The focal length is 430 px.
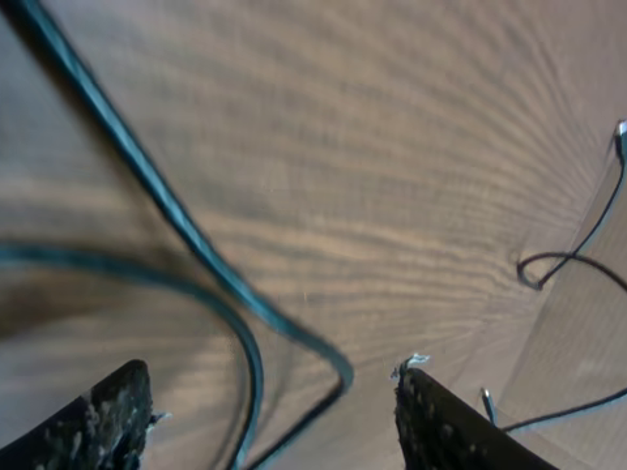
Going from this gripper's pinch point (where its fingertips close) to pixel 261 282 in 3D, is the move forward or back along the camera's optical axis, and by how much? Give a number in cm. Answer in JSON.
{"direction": "forward", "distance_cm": 5.2}

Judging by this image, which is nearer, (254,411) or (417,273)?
(254,411)

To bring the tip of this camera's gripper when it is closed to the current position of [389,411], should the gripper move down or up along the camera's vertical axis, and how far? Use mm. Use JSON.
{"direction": "down", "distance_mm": 86}

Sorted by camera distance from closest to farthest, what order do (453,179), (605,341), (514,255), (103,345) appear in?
(103,345), (453,179), (514,255), (605,341)

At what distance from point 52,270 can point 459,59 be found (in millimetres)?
177

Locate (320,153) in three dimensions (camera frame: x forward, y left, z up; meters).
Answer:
(0.144, -0.002, 0.028)

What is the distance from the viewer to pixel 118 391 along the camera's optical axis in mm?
74

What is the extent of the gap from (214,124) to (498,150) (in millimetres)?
202

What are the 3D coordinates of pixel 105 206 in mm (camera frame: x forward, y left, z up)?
(96, 49, 7)

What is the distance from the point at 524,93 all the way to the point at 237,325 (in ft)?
0.716

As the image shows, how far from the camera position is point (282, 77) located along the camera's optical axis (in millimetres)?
121

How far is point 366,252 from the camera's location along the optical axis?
0.191 meters

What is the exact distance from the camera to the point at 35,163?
0.082 m

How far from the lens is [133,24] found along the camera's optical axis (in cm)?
8.6

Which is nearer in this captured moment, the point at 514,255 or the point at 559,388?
the point at 514,255

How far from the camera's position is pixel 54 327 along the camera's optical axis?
0.317 ft

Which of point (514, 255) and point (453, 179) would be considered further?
point (514, 255)

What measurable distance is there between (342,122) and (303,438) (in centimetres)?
15.6

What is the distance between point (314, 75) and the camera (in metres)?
0.129

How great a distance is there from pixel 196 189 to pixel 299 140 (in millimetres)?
39

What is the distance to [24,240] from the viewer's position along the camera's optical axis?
8.5cm

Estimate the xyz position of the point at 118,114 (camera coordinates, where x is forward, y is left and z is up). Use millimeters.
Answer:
(90, 43, 27)

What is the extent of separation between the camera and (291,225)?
147 millimetres

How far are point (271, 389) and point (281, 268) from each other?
2.27 inches

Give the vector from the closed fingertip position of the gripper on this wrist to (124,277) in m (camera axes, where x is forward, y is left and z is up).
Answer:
(0.011, 0.040, 0.023)

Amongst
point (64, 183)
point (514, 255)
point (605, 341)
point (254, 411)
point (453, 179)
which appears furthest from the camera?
point (605, 341)

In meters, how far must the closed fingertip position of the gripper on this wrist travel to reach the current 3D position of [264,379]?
0.079
